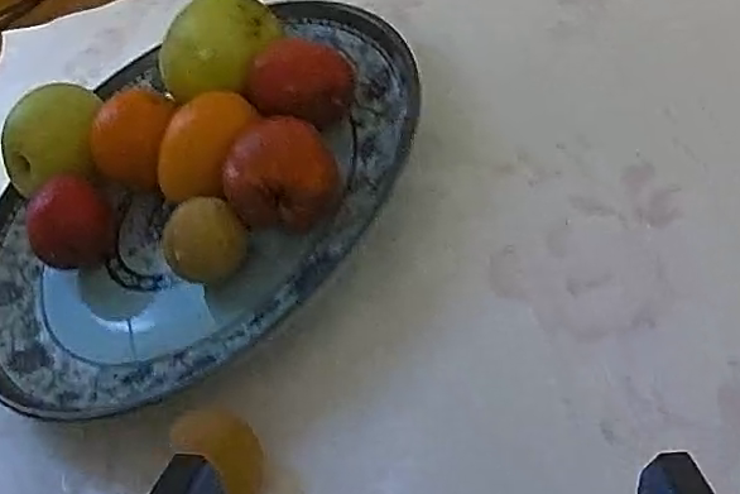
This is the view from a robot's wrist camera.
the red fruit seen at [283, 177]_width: 3.0 centimeters
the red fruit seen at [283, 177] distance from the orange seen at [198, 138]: 4.0 centimeters
